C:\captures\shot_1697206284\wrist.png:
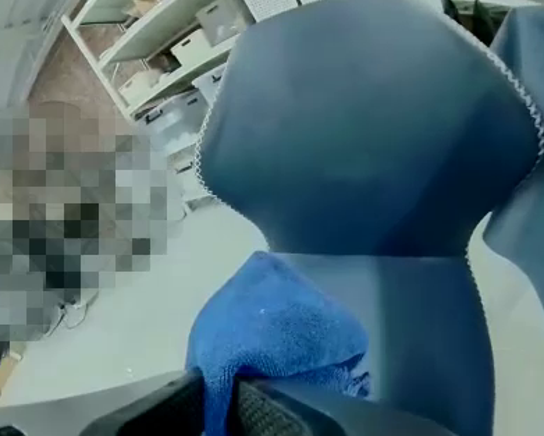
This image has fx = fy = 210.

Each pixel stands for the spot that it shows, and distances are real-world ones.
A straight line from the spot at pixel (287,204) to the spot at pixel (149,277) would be 52in long.
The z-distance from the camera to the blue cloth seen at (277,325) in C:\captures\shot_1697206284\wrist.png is 4in.
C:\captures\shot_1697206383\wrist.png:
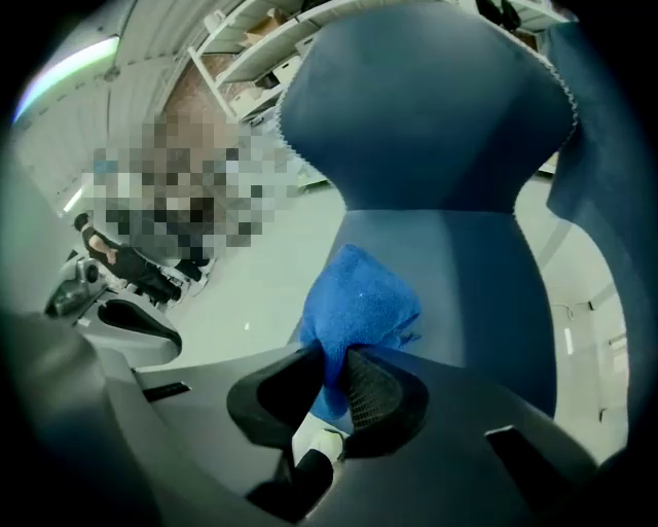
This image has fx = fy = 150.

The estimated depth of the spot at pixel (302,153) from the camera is 10in.
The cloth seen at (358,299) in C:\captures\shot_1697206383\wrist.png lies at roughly 4in from the camera.
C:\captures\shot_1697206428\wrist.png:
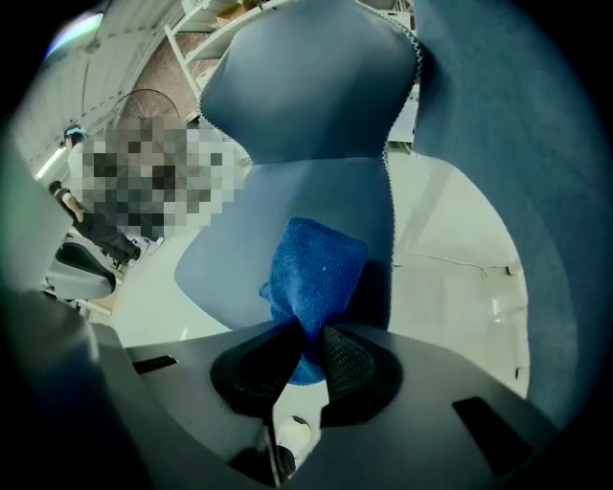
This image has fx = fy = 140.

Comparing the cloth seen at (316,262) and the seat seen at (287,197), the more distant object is the seat.
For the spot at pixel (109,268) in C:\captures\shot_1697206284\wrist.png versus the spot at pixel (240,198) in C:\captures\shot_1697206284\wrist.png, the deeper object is the spot at pixel (109,268) in C:\captures\shot_1697206284\wrist.png.
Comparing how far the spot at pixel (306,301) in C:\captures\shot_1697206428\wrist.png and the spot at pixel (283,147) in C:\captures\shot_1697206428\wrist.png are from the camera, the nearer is the spot at pixel (306,301) in C:\captures\shot_1697206428\wrist.png.
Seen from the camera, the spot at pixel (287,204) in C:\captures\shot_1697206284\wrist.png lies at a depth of 15in.
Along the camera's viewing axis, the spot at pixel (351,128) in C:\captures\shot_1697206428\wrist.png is 10in out.
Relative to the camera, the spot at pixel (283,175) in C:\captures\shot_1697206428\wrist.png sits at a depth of 13in.
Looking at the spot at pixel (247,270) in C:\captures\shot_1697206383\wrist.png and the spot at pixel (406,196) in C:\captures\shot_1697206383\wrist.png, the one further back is the spot at pixel (247,270) in C:\captures\shot_1697206383\wrist.png.
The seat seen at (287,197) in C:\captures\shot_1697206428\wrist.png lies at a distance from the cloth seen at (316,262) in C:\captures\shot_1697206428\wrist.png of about 8in.
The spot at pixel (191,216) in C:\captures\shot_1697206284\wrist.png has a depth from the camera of 71in.
